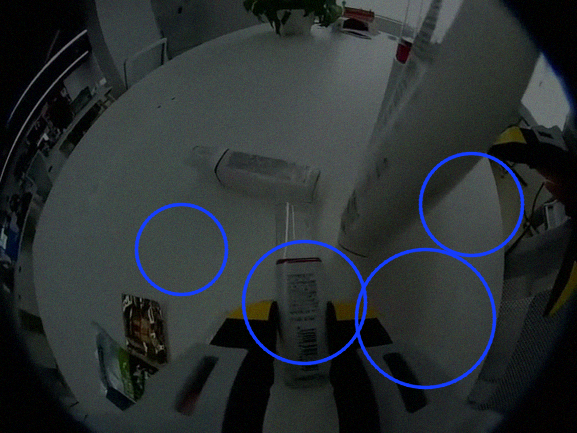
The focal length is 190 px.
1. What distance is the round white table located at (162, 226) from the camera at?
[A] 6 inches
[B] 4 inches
A
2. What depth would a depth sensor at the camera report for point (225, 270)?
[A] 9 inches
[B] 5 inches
B
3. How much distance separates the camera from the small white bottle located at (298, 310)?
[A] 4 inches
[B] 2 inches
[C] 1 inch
A
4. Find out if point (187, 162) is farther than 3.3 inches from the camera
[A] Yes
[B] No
A
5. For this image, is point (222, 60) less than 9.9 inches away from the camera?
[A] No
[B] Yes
A
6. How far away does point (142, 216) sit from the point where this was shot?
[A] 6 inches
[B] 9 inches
A
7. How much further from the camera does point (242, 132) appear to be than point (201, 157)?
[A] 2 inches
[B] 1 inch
A
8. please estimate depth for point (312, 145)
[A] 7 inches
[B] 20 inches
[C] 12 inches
A
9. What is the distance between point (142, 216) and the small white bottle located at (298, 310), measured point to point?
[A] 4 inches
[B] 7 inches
B
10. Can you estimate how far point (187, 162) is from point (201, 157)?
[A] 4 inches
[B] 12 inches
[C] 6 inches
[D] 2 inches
D
